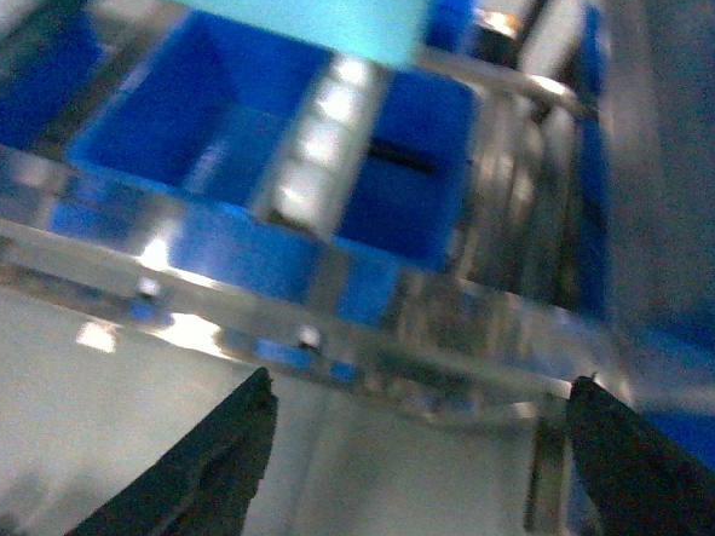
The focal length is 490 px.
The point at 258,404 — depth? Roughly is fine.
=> That's 0.09 m.
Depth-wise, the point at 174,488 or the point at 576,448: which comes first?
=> The point at 174,488, it seems.
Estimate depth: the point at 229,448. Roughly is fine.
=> About 0.08 m.
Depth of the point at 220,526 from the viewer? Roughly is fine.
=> 0.08 m from the camera.
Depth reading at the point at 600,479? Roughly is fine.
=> Maybe 0.08 m.
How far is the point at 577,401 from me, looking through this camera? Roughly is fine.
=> I'd say 0.09 m.
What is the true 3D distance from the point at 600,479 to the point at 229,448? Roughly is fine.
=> I get 0.06 m.
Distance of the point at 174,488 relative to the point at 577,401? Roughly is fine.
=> Somewhere around 0.07 m.
